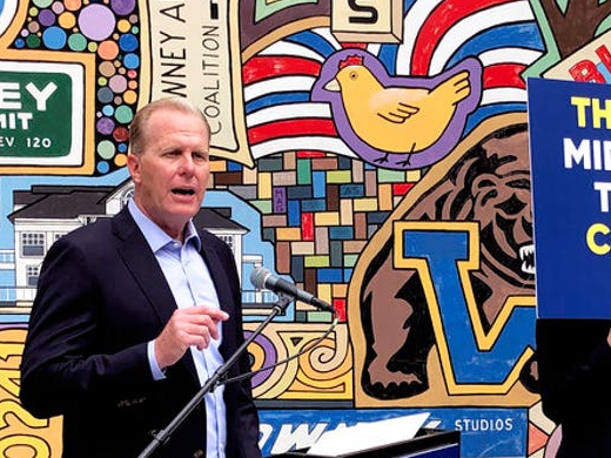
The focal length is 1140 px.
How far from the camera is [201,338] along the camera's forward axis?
9.16 feet

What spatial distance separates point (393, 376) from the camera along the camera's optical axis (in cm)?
549

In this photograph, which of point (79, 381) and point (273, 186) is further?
point (273, 186)

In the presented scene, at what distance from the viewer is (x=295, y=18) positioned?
18.2 ft

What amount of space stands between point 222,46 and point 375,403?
73.3 inches

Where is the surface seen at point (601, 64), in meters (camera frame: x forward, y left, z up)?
(5.81, -1.47, 0.82)

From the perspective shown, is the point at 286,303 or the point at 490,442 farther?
the point at 490,442

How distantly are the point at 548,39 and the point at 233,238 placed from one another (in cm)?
187

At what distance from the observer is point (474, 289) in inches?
220

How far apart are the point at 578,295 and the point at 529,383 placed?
2.00m

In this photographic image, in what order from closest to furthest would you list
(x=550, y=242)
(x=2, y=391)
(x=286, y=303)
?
(x=286, y=303) < (x=550, y=242) < (x=2, y=391)

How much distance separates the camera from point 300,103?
5.52 m

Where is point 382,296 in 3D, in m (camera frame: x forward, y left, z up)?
(5.51, -0.37, -0.33)

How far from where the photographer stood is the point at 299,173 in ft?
18.0

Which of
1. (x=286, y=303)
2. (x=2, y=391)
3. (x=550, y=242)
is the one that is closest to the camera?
(x=286, y=303)

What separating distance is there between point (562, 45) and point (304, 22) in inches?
51.2

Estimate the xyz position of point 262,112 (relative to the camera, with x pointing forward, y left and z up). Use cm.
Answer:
(549, 21, 56)

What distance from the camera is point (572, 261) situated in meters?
3.70

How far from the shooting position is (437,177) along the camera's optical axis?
5.61 metres

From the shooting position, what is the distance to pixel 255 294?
17.6 feet

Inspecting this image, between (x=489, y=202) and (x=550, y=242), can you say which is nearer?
(x=550, y=242)

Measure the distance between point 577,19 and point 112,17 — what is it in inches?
90.8

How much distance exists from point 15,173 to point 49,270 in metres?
2.24
